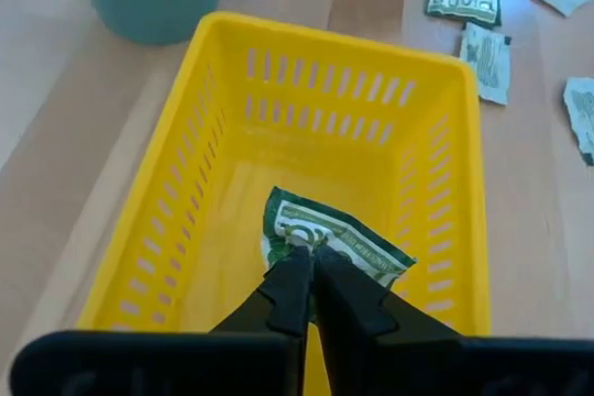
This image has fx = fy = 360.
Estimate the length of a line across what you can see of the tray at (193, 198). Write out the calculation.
True size ~ 11.6 cm
Opposite edges: (139, 170), (482, 174)
Size in the image = sqrt((482 - 139)**2 + (174 - 170)**2) = 343 px
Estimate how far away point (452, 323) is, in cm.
11.2
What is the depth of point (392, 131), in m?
0.173
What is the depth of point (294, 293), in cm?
7.5
